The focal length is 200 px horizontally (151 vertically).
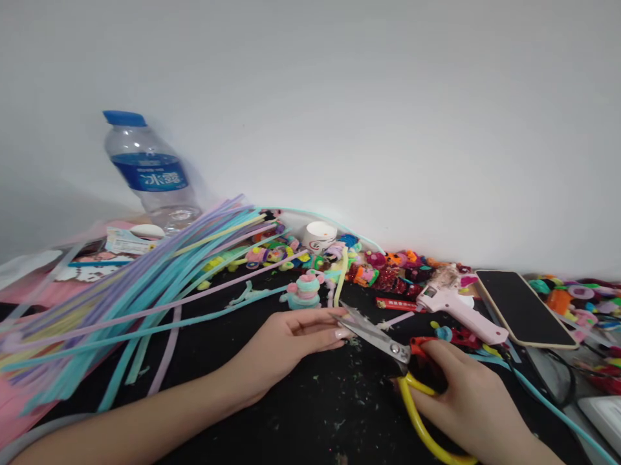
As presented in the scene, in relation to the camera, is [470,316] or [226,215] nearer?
[470,316]

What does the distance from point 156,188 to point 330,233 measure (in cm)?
24.5

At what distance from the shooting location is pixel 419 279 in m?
0.32

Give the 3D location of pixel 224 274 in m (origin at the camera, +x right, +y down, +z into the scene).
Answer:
(-0.124, 0.082, 0.329)

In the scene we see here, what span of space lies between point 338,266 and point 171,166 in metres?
0.29

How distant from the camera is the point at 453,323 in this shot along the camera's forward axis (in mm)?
271

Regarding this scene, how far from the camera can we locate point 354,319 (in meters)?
0.22

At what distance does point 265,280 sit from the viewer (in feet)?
1.08

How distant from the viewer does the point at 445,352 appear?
19.3 cm

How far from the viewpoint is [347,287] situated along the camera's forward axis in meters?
0.32

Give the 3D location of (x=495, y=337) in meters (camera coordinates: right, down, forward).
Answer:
(0.224, 0.171, 0.213)

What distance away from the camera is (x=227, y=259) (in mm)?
321

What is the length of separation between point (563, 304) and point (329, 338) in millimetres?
408

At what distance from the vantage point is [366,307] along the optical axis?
29.5 centimetres

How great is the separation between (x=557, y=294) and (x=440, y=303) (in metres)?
0.26

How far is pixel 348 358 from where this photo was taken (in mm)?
235

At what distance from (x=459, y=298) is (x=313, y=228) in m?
0.26

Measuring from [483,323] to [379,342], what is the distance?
0.492 ft

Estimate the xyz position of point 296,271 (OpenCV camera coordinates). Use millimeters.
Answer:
(-21, 84, 340)
